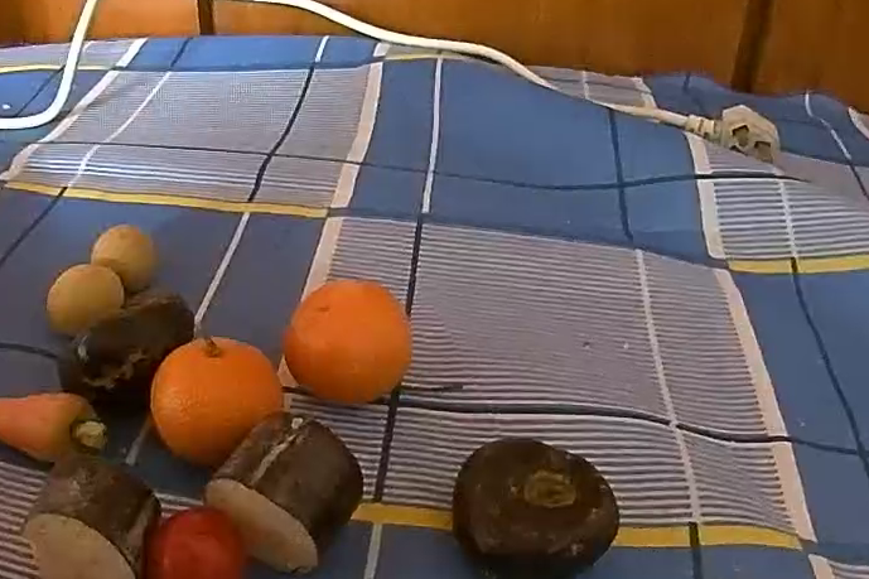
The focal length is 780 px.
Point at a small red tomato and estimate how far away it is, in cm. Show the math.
Position in the image: (191, 550)
Edge pixels: (145, 559), (245, 559)
Apparent span = 245 - 145 = 100 px
Physical span: about 2.5 cm
Depth = focal length * physical span / apparent span = 780 * 2.5 / 100 = 19.5 cm
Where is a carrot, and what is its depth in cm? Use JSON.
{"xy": [44, 425], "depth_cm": 21.7}
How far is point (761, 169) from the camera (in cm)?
33.3
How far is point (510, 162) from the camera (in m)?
0.376
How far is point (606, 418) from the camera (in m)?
0.249
